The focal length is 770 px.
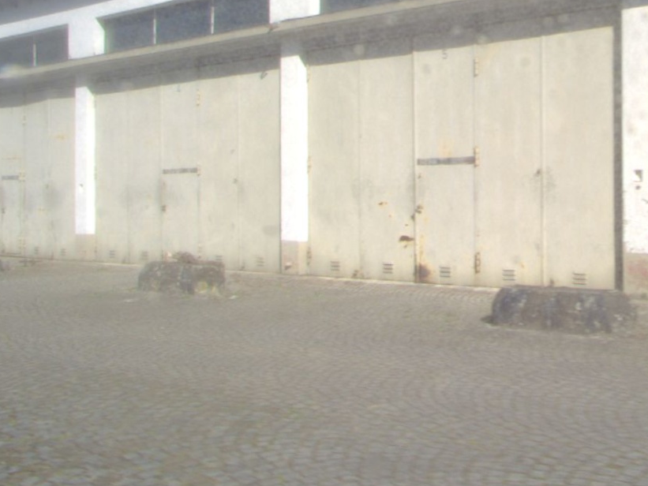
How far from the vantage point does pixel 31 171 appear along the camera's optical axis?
742 inches

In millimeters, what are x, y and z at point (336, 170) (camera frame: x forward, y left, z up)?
(12519, -228, 1115)

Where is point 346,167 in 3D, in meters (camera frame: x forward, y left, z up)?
(12.37, -0.37, 1.14)

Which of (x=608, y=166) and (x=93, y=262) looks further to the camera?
(x=93, y=262)

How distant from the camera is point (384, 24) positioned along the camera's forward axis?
37.8 ft

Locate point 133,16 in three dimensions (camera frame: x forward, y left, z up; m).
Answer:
(16.18, 3.65, 4.32)

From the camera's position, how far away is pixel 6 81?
1918cm

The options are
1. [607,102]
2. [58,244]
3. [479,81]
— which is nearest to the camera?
[607,102]

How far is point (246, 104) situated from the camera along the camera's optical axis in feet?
45.7

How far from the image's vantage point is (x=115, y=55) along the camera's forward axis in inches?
619

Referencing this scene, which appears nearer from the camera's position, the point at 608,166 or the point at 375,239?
the point at 608,166

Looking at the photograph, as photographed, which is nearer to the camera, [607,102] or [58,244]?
[607,102]

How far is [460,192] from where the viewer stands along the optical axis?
10.8 m

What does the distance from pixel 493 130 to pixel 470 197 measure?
0.99m

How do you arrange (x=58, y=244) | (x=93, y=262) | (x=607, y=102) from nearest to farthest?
(x=607, y=102), (x=93, y=262), (x=58, y=244)

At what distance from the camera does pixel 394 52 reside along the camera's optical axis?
38.0 feet

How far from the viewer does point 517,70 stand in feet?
33.2

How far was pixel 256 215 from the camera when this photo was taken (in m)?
13.8

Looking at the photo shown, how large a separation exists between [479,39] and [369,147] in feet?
8.05

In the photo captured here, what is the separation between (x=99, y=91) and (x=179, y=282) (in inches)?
283

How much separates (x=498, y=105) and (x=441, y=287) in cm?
261

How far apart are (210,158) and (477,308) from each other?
6.98 meters

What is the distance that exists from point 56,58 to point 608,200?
1324cm
